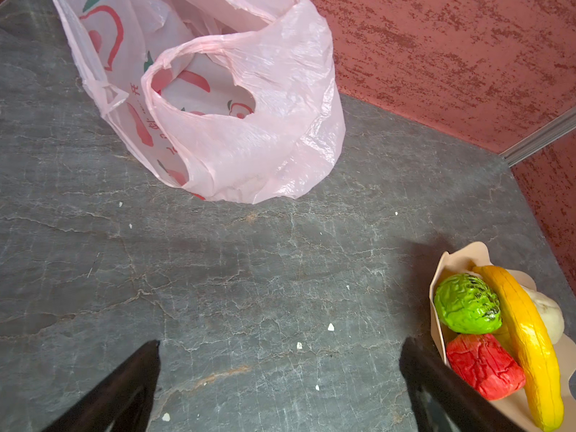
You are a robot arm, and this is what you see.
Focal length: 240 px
The depth of point (395,41) is 0.497 m.
The depth of point (181,197) is 0.310 m.
The depth of point (198,396) is 0.230 m.
The depth of point (98,176) is 0.283 m.
The depth of point (313,328) is 0.299 m.
The depth of point (280,187) is 0.331 m.
